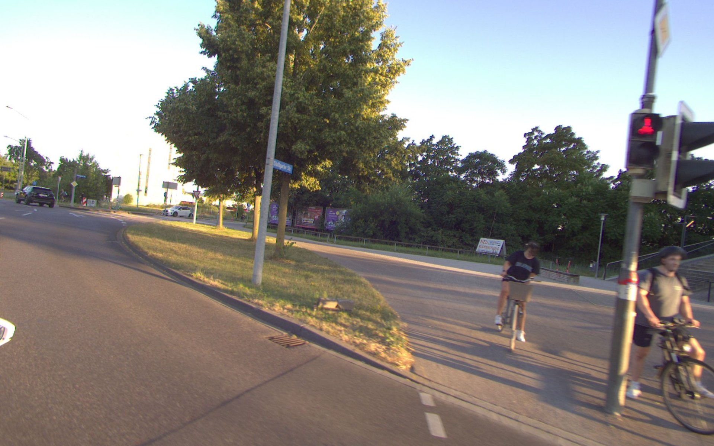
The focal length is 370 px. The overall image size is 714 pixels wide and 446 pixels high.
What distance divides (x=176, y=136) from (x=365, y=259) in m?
10.3

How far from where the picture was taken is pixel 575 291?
1455 centimetres

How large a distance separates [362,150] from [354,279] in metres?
3.87

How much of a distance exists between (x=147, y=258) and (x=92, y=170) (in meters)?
55.6

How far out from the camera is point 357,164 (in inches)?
474

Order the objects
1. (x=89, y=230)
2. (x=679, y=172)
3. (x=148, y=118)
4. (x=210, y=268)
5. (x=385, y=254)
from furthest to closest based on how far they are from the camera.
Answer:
(x=385, y=254) → (x=89, y=230) → (x=148, y=118) → (x=210, y=268) → (x=679, y=172)

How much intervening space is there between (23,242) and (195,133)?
5524mm

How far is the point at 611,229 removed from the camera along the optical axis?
3597 cm

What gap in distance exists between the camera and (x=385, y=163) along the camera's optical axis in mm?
12077

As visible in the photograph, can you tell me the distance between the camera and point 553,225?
38807 mm

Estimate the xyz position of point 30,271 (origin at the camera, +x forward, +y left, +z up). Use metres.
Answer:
(6.77, 6.06, -0.68)

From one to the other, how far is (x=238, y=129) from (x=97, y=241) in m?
6.26

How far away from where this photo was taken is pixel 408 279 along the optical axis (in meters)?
13.1

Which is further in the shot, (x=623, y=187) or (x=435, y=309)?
(x=623, y=187)

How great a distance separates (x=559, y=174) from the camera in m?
42.2

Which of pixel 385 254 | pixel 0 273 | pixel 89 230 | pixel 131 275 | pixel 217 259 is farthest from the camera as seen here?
pixel 385 254

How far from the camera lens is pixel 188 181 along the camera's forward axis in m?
18.7

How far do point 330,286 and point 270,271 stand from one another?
7.74 ft

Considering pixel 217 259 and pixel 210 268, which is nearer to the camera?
pixel 210 268

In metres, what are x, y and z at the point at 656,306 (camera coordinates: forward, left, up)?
(4.26, -3.46, -0.82)

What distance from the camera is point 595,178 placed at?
4066 cm

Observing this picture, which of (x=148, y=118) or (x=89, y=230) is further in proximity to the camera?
(x=89, y=230)

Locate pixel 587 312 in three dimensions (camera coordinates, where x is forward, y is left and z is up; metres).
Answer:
(10.01, -6.23, -2.09)
